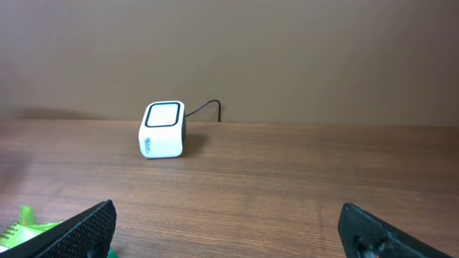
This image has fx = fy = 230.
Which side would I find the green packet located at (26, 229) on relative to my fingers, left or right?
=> left
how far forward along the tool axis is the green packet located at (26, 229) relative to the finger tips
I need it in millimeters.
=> about 128 millimeters
